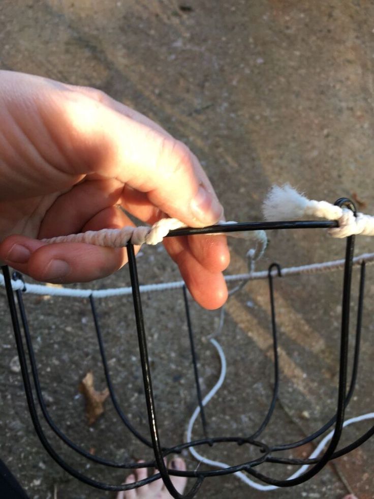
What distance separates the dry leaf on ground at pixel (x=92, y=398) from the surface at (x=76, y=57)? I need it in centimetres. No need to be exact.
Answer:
57 centimetres
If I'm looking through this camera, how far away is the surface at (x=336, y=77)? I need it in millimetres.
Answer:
1157 millimetres
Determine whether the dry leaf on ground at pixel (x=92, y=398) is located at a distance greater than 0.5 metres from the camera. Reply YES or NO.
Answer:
YES
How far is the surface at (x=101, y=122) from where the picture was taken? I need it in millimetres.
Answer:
559 millimetres
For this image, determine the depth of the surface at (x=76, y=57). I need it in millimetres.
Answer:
1156 millimetres
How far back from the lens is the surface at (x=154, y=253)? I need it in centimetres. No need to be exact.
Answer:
106 centimetres
